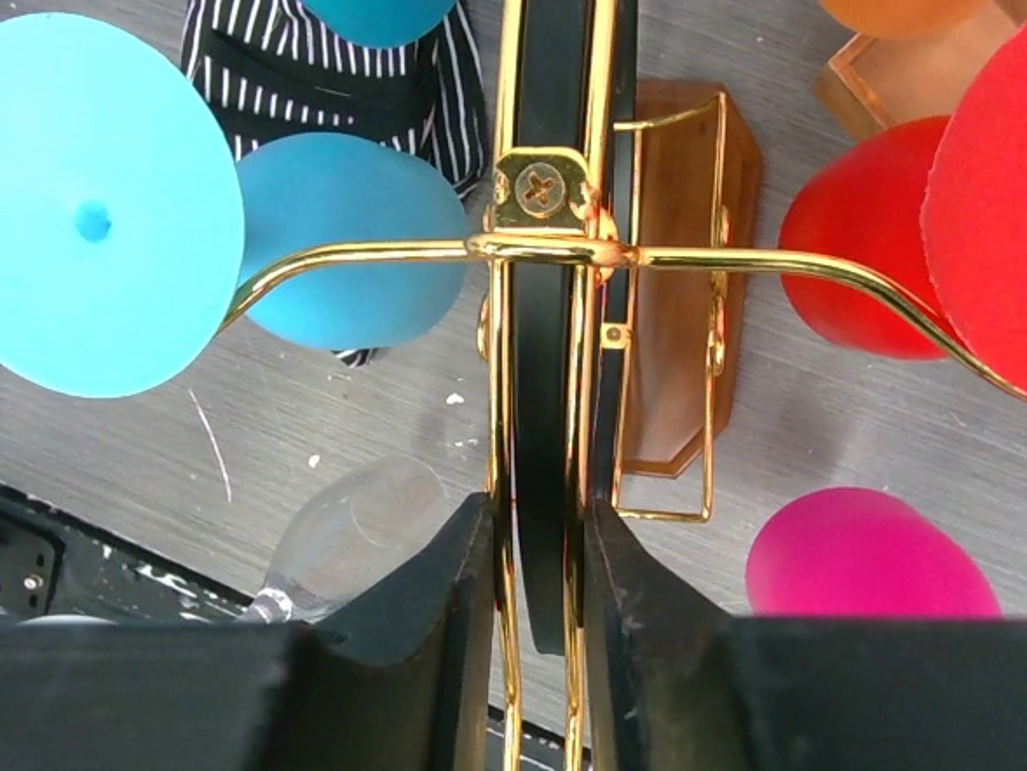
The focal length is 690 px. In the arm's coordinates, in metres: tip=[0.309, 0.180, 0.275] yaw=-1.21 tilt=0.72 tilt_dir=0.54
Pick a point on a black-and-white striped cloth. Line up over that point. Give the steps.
Black-and-white striped cloth: pixel (272, 70)
Where the gripper would land: (538, 508)
Error right in the picture ≈ -0.193 m
Error up in the picture ≈ 0.177 m
Picture right, in the arm's axes = (cos(yaw), sin(yaw)) = (cos(-1.21), sin(-1.21)) = (0.353, -0.936)
Picture up, in the arm's axes = (-sin(yaw), cos(yaw)) = (0.936, 0.353)
Move = error right × picture right + error up × picture up = -0.193 × (0.353, -0.936) + 0.177 × (0.936, 0.353) = (0.098, 0.243) m
Target = tip + move = (0.309, 0.180) + (0.098, 0.243) = (0.407, 0.423) m
Distance to move = √(0.098² + 0.243²) = 0.262 m
Lined up before the move (within 0.02 m)? 0.262 ≥ 0.02, so no
